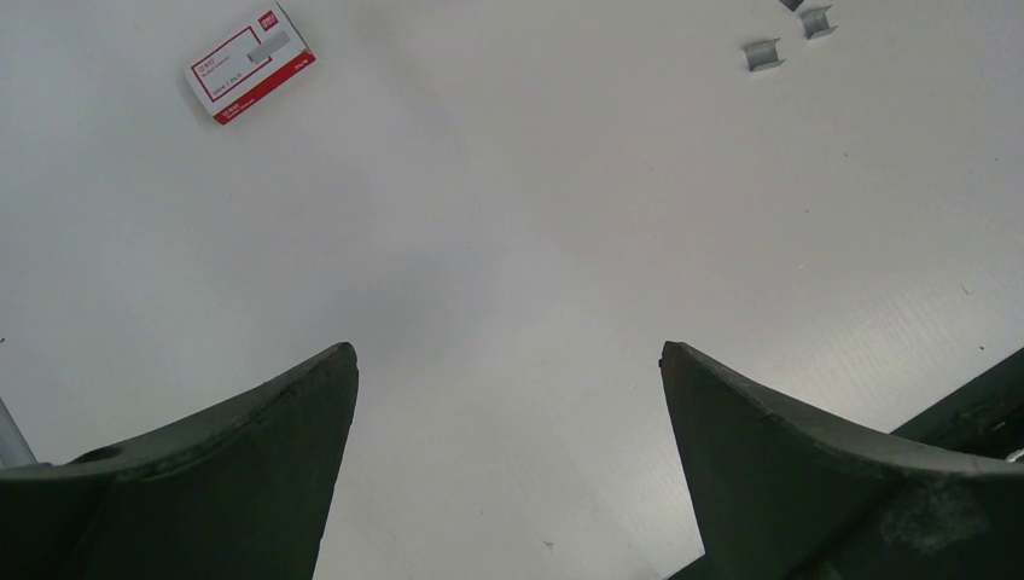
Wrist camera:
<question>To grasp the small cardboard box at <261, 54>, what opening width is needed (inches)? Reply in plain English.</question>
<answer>The real-world width of the small cardboard box at <261, 54> is close to 1.6 inches.</answer>
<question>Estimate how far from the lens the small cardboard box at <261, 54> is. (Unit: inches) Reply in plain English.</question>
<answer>From where the picture was taken, the small cardboard box at <261, 54> is about 11.7 inches away.</answer>
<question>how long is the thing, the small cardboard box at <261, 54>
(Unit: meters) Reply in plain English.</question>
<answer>The overall length of the small cardboard box at <261, 54> works out to 0.068 meters.</answer>
